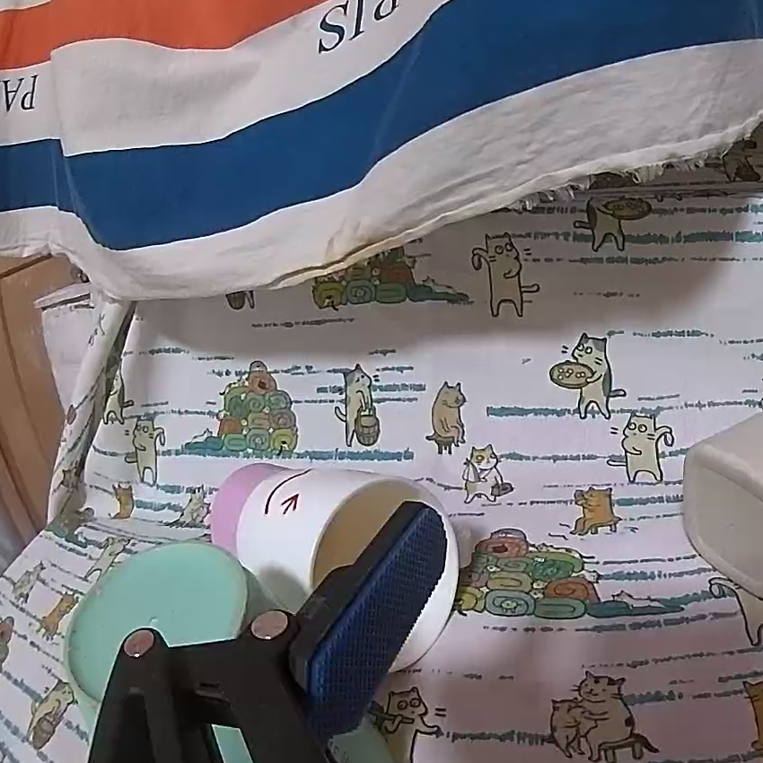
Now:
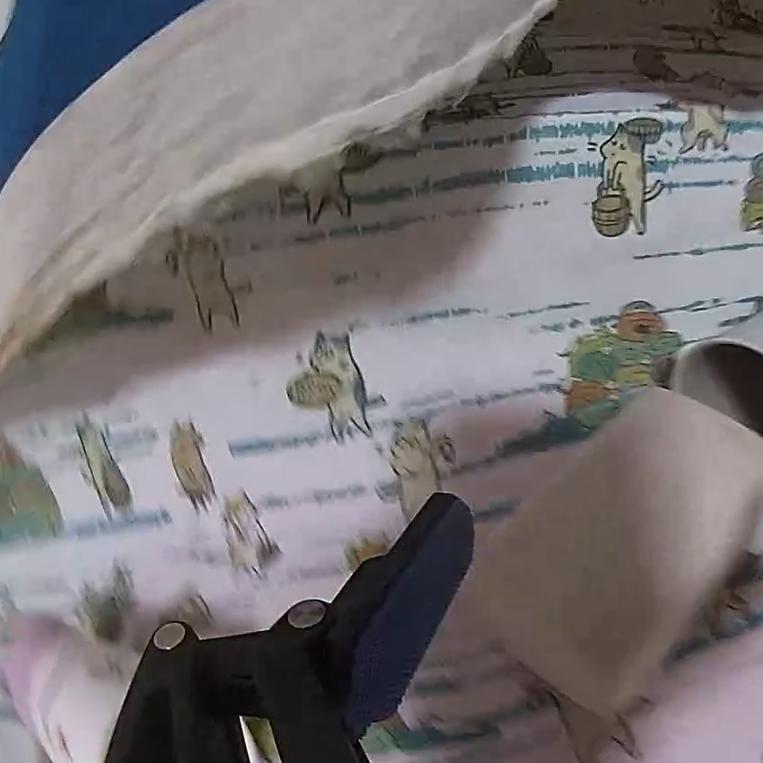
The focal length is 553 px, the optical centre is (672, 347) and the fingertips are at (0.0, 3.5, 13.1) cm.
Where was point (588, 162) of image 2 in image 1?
out of view
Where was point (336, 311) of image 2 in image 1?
[601, 318]
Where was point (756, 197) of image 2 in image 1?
out of view
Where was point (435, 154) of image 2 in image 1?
[686, 216]
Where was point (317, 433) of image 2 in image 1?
[566, 409]
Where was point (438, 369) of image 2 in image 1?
[671, 375]
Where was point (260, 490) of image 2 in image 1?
[505, 445]
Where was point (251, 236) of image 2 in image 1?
[547, 251]
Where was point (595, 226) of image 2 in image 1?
out of view
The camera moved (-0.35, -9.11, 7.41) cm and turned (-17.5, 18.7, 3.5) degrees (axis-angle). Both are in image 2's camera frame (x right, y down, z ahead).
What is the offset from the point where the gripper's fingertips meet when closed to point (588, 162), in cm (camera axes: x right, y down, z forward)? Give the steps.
In image 1: out of view, so can't triangulate
Depth by eye ≈ 22.6 cm
Right of the camera ≈ -3.6 cm
Down from the camera ≈ -7.9 cm
From the fingertips = (right, down, depth) - fingertips = (-3.6, -7.9, 22.6) - (0.0, 3.5, 13.1) = (-3.6, -11.4, 9.5) cm
Would the fingertips close on that exact spot? no
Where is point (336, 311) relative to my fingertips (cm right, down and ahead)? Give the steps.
In image 1: (601, 318)
Lens distortion: large, but it mostly cancels out here
With the camera's turn undone = (601, 318) rotated by (17.5, -18.7, -3.5) degrees = (380, 137)
Disparity in y = 137 - 311 = -174 px
Pixels from centre = 137 - 347 = -210 px
Depth = (focal length * move down - pixels from centre * move ahead) / disparity = (553 * (-9.11) - (-210) * 7.41) / (-174) = (-5037.83 - (-1556.1)) / (-174) = -3481.73 / (-174) = 20.0 cm
Right of the camera ≈ -14.1 cm
Down from the camera ≈ -1.5 cm
From the fingertips = (right, down, depth) - fingertips = (-14.1, -1.5, 20.0) - (0.0, 3.5, 13.1) = (-14.1, -5.0, 6.9) cm
Would the fingertips close on that exact spot? no
